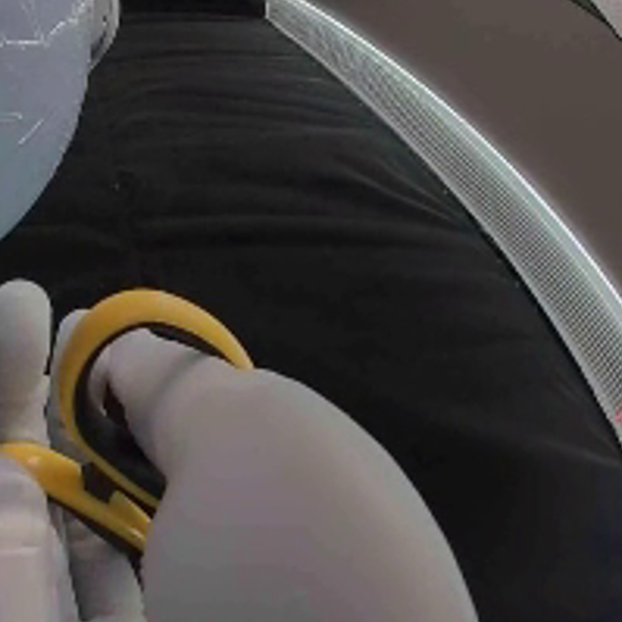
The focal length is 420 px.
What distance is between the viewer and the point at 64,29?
118mm

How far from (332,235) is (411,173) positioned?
2.212 ft

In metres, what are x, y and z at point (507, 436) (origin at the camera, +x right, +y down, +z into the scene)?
(0.519, 0.229, 1.054)

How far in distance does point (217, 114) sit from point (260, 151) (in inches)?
9.31

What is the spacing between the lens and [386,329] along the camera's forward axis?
42.43 inches

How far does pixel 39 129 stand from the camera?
4.82 inches

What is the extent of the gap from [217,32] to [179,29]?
0.676 ft

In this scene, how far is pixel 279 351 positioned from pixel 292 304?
0.13 m

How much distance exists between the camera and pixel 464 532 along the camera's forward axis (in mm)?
833

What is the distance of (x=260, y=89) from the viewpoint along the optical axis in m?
1.75

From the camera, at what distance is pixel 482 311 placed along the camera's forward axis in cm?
133.3

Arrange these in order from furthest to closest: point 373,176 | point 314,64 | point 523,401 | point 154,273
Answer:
point 314,64 → point 373,176 → point 523,401 → point 154,273

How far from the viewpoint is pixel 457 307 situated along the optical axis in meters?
1.28

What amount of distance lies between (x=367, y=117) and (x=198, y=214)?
1.18 meters

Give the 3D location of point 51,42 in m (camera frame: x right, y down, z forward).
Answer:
(-0.077, -0.076, 0.113)

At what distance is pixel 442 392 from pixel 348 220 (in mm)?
504

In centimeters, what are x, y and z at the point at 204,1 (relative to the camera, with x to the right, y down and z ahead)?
(-53.0, -155.2, 237.4)

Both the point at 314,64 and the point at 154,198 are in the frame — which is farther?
the point at 314,64

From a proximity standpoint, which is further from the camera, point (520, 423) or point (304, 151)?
point (304, 151)

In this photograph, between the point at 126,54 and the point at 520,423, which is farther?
the point at 126,54

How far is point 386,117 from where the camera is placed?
6.600 feet

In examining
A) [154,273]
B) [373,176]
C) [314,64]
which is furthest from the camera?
[314,64]

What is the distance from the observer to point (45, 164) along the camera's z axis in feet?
0.45
